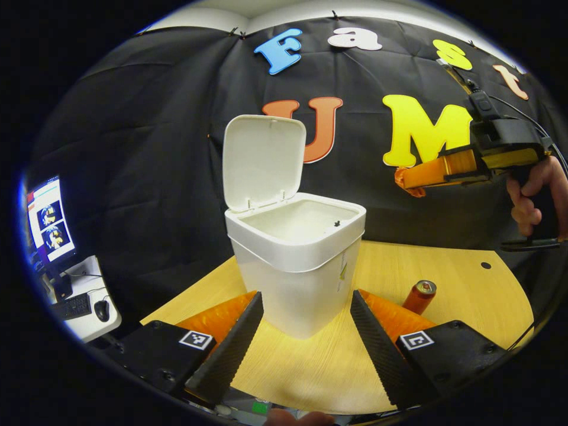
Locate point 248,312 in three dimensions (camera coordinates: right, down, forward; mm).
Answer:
(-26, 74, 109)

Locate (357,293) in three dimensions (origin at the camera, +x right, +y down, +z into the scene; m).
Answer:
(0.057, 0.073, 0.129)

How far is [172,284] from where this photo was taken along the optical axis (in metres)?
0.743

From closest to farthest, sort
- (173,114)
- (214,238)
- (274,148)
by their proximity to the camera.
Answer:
(274,148)
(173,114)
(214,238)

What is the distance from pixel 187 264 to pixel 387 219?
89.6cm

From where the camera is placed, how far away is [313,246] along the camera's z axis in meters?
0.207

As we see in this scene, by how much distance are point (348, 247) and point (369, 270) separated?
13.11 inches

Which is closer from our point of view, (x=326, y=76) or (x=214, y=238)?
(x=326, y=76)

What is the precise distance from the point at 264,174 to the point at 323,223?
169mm

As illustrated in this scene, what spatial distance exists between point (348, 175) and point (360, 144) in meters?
0.128

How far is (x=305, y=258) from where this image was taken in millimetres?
210

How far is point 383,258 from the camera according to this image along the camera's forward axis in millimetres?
571

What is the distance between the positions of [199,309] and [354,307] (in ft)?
1.395

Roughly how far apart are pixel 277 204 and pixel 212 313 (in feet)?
0.980

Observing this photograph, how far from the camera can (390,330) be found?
0.244ft

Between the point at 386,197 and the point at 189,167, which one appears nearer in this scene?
the point at 386,197

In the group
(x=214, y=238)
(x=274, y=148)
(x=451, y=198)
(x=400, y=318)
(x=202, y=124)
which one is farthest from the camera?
(x=214, y=238)

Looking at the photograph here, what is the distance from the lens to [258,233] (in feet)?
0.776

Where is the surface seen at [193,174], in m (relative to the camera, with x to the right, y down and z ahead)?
(-0.402, -0.191, 0.748)

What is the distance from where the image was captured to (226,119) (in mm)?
710

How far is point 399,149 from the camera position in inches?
19.57

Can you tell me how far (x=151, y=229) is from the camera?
0.661 metres
